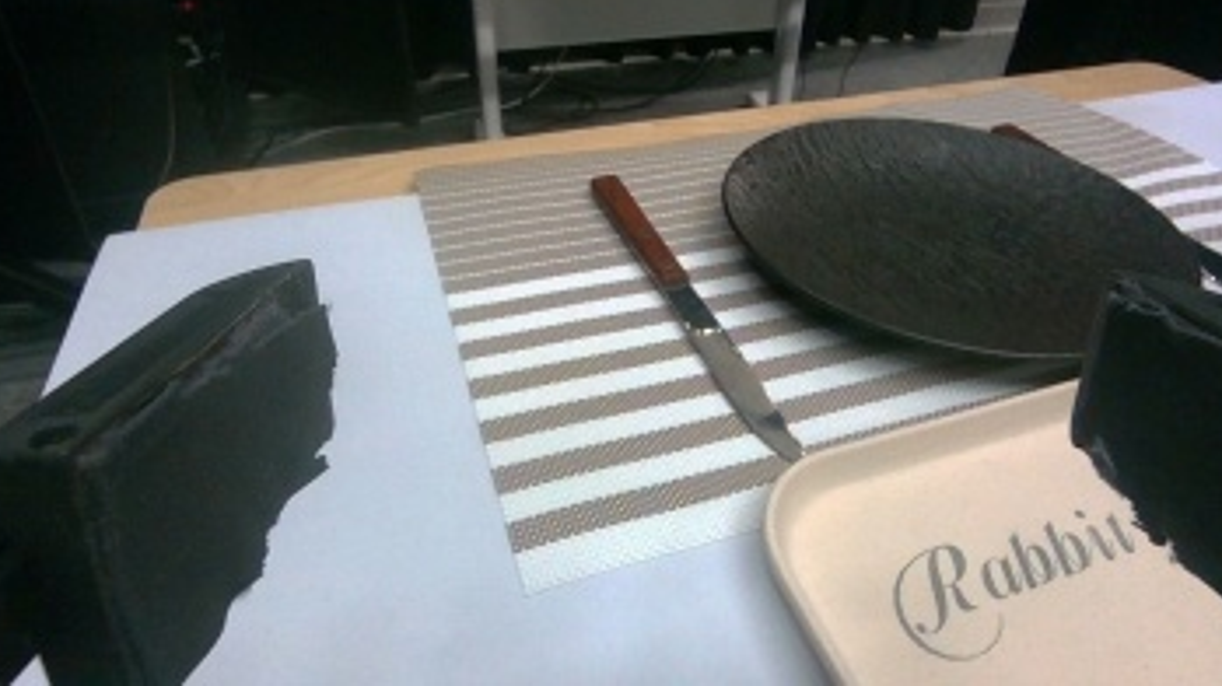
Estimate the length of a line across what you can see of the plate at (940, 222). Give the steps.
Physical size ≈ 19.9 cm
Opposite edges: (726, 209), (1199, 268)
Size in the image = √((1199 − 726)² + (268 − 209)²) = 477 px
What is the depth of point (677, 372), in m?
0.289
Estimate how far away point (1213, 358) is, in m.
0.067
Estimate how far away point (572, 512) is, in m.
0.235
